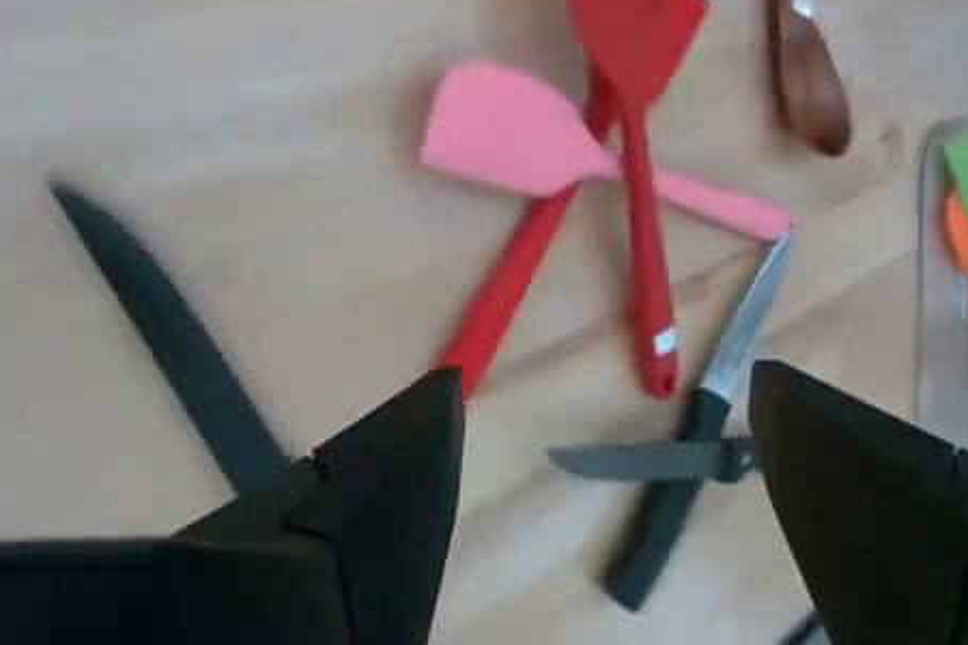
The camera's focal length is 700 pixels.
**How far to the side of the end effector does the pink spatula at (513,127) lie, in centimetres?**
Left: 1.9 cm

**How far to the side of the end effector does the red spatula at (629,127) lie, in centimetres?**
Right: 2.3 cm

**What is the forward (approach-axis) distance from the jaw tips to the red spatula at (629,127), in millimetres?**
159 mm

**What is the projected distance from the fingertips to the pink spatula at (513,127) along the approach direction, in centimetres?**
14.1 cm

